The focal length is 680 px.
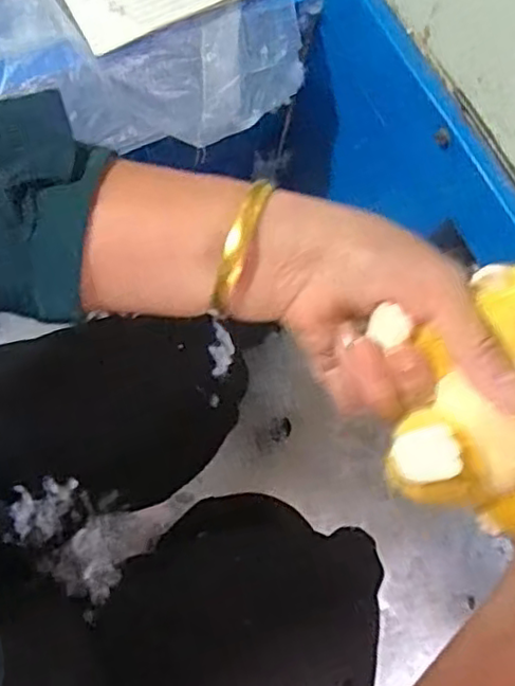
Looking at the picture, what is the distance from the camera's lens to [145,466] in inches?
20.44

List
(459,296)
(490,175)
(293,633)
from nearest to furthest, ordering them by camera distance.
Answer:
(459,296), (293,633), (490,175)

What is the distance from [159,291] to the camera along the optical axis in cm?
30.5

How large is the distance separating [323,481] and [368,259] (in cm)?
55.3

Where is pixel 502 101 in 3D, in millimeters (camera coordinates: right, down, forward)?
(185, -187, 524)

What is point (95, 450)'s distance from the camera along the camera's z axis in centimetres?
48.3

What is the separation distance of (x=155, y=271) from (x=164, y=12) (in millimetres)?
391

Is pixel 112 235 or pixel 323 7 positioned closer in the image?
pixel 112 235

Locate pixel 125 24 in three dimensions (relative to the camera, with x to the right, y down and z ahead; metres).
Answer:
(-0.118, -0.284, 0.579)

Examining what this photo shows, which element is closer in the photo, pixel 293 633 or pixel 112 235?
pixel 112 235

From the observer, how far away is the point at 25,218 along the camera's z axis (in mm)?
287

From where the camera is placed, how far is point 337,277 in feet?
0.94

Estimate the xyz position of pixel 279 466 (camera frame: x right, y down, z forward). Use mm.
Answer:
(22, 139, 813)

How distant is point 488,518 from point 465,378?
60 millimetres

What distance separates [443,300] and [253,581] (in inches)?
10.58

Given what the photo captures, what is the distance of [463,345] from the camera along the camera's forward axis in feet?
0.92

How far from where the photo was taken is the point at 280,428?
0.73m

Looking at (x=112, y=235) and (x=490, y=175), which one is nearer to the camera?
(x=112, y=235)

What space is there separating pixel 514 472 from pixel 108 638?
0.935ft

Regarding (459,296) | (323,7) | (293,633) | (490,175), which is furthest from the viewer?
(323,7)

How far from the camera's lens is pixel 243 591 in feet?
1.52

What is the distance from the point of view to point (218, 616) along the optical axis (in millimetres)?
454

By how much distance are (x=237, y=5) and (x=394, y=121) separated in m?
0.18
